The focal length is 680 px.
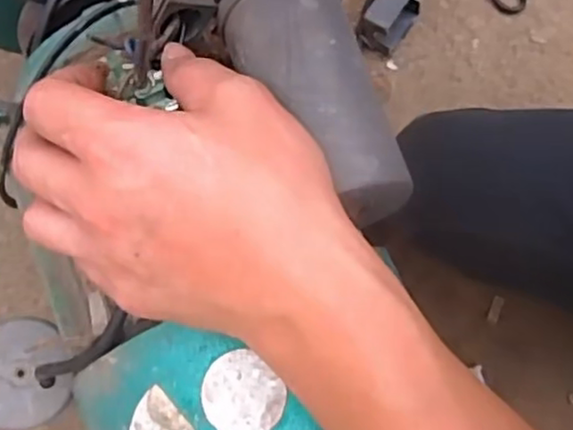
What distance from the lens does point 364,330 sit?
0.221 m

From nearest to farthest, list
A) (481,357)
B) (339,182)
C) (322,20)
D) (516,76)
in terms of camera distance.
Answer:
(339,182) < (322,20) < (481,357) < (516,76)

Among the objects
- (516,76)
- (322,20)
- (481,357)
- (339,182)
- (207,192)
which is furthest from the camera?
(516,76)

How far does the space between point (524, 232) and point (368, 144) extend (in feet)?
1.123

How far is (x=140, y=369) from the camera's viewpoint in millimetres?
279

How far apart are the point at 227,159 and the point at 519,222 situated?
39.6 centimetres

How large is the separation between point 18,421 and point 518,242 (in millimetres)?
403

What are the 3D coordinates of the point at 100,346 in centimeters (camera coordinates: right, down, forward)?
(-8.0, 5.6, 28.8)

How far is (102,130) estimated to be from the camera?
8.93 inches

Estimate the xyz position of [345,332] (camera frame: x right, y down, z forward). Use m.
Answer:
(0.019, 0.038, 0.222)

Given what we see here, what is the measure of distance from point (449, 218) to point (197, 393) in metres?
0.366

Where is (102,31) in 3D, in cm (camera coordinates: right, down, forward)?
(-8.9, -8.9, 32.1)

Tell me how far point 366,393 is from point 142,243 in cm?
9.1

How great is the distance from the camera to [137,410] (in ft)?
0.912

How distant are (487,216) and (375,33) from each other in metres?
0.346

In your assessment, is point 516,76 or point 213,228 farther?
point 516,76

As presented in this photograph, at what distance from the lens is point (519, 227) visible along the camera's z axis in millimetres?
561

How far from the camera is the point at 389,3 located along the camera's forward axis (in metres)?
0.816

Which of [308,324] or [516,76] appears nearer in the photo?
[308,324]

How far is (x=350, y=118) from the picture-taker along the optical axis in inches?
10.27

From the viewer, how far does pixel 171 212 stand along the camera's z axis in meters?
0.225

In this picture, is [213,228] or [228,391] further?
[228,391]

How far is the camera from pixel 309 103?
26.3cm
